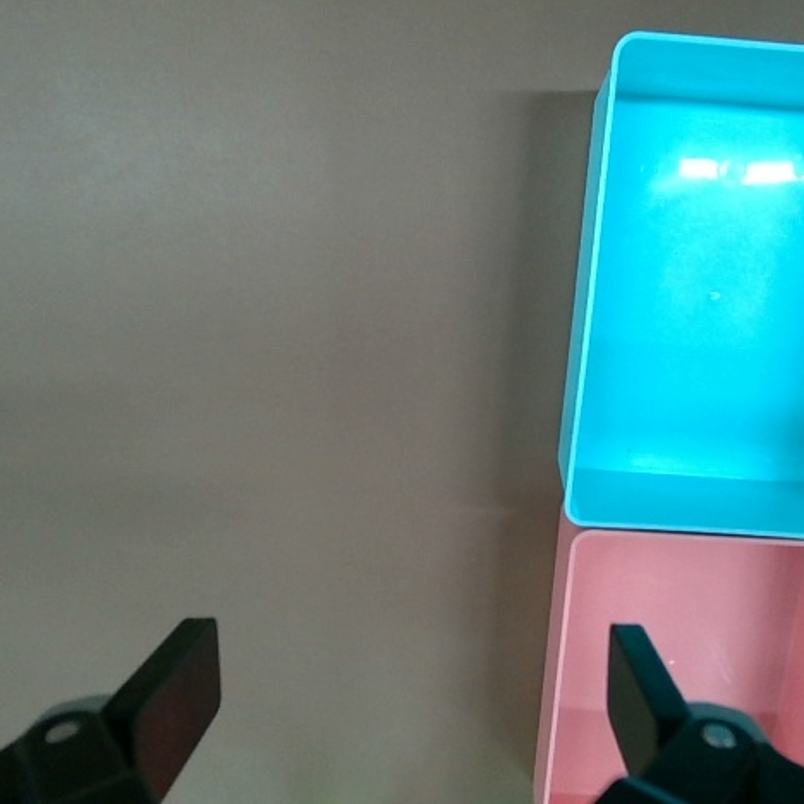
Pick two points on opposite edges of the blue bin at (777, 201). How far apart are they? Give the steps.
Physical size ≈ 32.3 cm
Opposite edges: (750, 533), (801, 46)
Size in pixels = √((801 - 750)² + (533 - 46)²) = 490 px
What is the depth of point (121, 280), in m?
0.526
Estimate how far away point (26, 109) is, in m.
0.500
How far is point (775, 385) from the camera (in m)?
0.545
